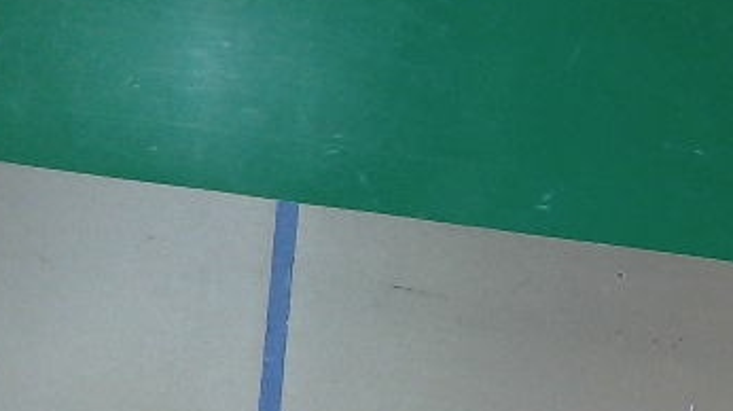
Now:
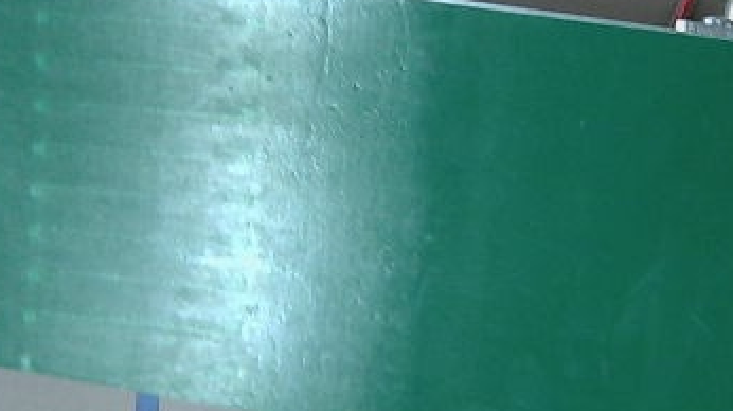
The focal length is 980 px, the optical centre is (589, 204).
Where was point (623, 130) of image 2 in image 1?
out of view
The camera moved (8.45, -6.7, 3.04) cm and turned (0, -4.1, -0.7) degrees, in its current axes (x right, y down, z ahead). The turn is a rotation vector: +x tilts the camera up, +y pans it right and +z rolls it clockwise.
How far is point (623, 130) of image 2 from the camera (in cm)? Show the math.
Same point in image 1: out of view, so can't triangulate
Depth by eye ~ 31.8 cm
